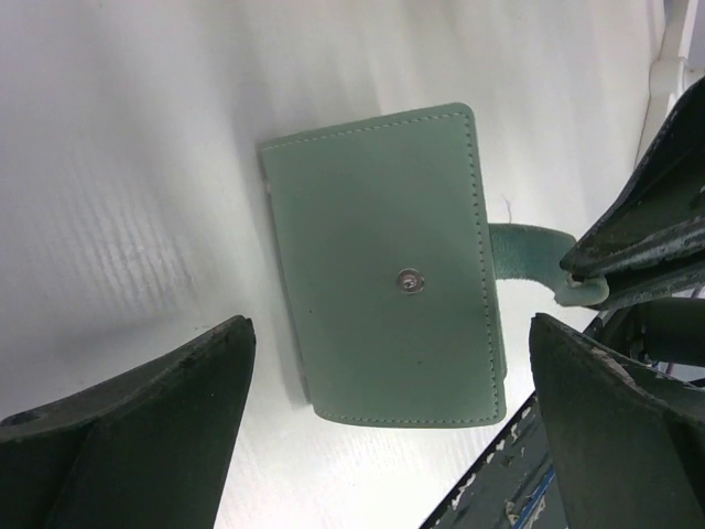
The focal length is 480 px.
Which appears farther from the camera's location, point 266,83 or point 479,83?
point 479,83

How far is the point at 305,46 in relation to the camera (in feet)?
0.618

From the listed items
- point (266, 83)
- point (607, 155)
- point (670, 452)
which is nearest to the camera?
point (670, 452)

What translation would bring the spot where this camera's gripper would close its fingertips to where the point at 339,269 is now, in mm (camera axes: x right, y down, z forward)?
(-16, -17, 16)

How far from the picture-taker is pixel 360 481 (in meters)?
0.210

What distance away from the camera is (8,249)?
0.424 feet

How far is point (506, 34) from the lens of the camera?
11.24 inches

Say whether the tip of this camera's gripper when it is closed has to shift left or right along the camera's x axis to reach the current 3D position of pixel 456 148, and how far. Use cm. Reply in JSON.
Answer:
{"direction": "right", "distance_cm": 1.8}

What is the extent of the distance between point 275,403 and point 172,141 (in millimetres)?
99

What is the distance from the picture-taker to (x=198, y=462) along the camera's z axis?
0.109 meters

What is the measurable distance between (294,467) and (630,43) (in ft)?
1.581

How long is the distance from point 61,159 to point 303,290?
0.082 meters

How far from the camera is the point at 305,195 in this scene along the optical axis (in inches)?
6.46

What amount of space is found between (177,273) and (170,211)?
0.020 metres

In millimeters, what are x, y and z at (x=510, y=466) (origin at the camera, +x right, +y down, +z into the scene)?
(100, 128, 292)

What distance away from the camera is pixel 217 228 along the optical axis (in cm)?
16.6

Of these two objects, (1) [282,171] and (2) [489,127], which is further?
(2) [489,127]

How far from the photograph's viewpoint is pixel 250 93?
0.569 feet

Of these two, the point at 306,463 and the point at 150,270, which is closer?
the point at 150,270

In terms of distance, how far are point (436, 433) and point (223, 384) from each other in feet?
0.507

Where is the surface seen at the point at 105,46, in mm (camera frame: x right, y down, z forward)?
(-71, -63, 143)

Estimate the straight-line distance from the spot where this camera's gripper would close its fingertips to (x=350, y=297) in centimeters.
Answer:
2.2

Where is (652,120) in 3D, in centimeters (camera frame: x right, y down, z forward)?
(30.6, -14.7, 45.7)

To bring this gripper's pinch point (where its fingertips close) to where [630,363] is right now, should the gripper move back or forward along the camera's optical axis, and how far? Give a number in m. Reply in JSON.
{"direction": "back", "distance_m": 0.052}

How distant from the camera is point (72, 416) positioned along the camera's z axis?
78 mm

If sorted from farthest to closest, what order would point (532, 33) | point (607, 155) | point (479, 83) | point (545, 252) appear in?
1. point (607, 155)
2. point (532, 33)
3. point (479, 83)
4. point (545, 252)

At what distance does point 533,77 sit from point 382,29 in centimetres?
14.3
